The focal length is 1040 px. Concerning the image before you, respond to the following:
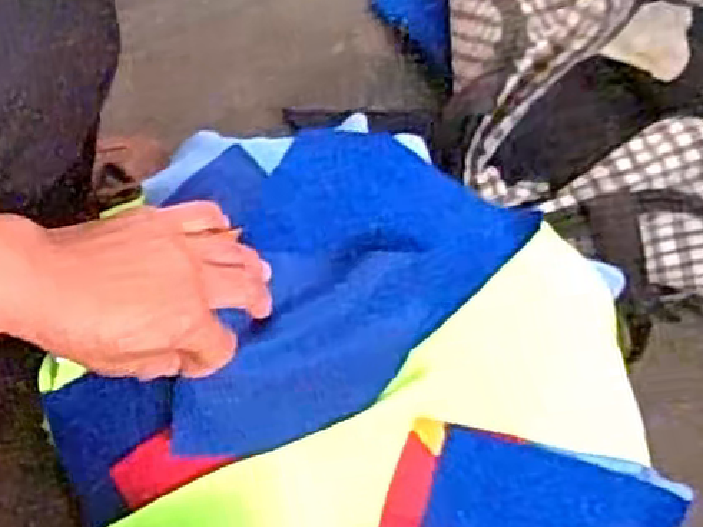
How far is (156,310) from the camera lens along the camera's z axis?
1.563ft

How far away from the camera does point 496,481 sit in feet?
1.965

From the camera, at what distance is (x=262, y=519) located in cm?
55.2

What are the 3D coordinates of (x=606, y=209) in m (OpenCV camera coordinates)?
(0.195, -0.042, 0.938)

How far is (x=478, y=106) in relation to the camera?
92.7cm

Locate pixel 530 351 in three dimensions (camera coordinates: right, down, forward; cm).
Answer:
(9.6, 5.2, 64.4)

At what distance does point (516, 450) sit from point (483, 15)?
48.1 centimetres

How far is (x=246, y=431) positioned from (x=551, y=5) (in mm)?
571

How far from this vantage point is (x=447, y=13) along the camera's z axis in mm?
1020

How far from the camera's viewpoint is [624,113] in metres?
1.033

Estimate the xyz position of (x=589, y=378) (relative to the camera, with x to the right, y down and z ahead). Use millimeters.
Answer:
(131, 69, 667)

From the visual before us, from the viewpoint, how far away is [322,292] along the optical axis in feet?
1.984

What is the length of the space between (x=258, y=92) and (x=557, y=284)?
0.414 metres

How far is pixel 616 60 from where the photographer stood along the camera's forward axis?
1052 millimetres

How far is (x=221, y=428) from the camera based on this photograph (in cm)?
56.2
